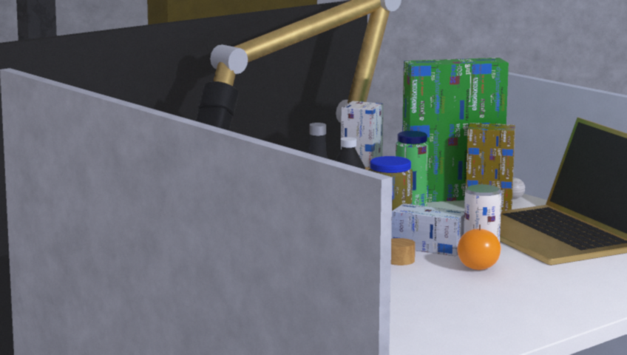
distance camera to the box at (450, 113) (metres):
3.11
the laptop at (577, 203) depth from viewpoint (metres):
3.01
the cylinder at (402, 251)/the point at (386, 140) farther from lens:
point at (386, 140)
the point at (375, 86) camera distance (metres):
6.31
3D dist the cylinder at (402, 251) to the point at (421, 239) (metres):
0.09
